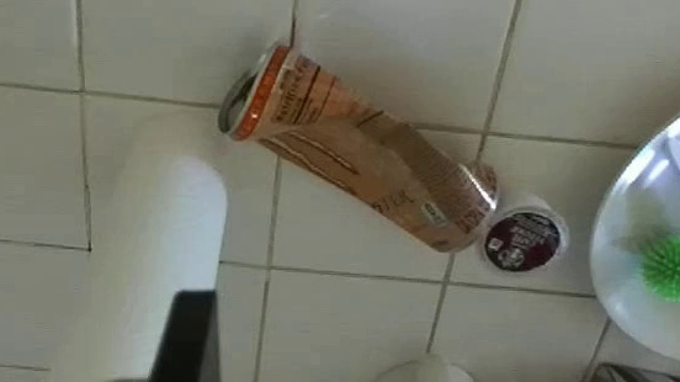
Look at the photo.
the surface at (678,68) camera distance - 0.490 meters
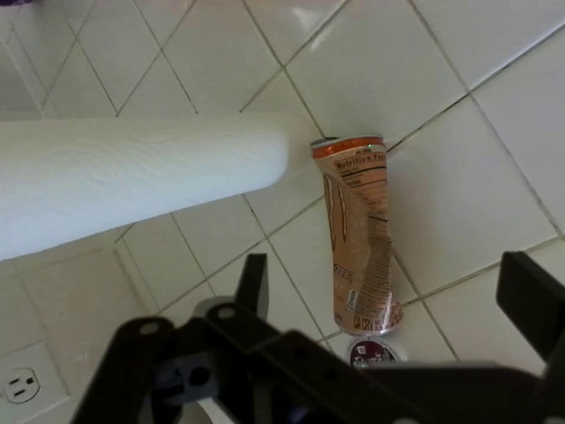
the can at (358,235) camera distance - 0.326 meters
